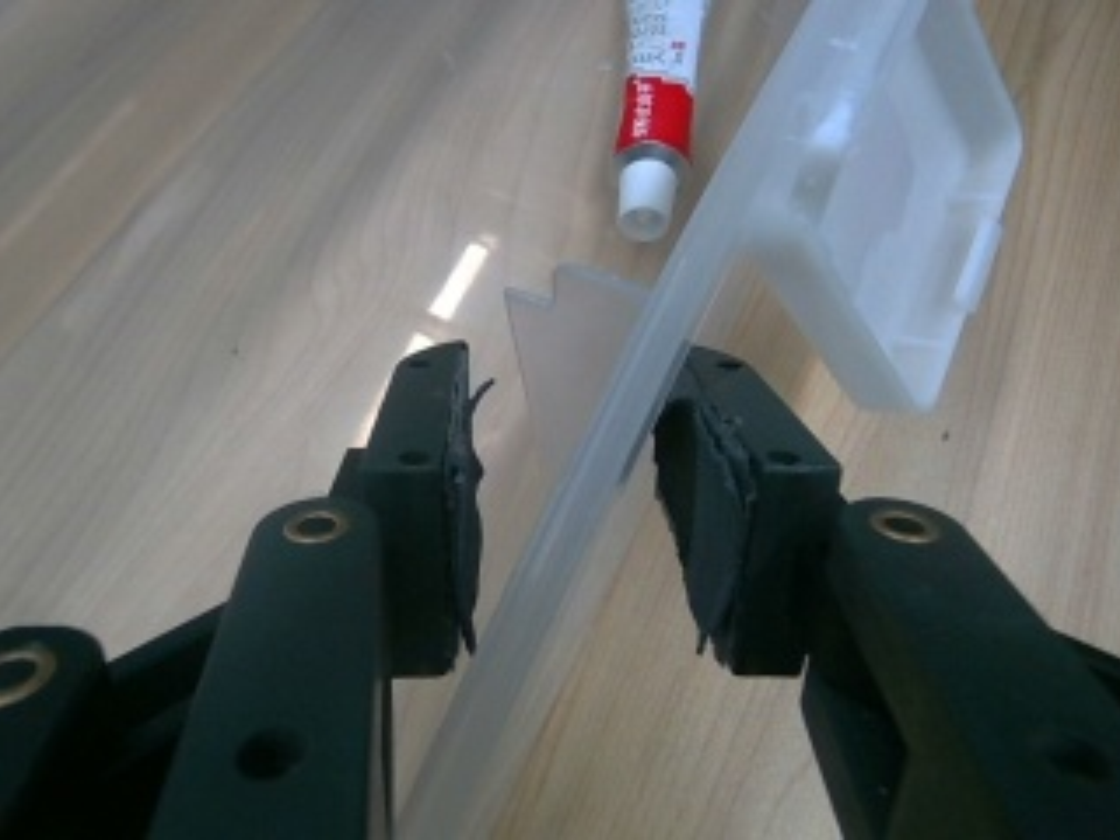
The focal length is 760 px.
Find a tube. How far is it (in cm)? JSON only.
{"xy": [652, 75], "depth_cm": 20.7}
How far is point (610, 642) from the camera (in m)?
0.16
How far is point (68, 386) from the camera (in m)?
0.20
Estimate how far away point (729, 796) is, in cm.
14.8
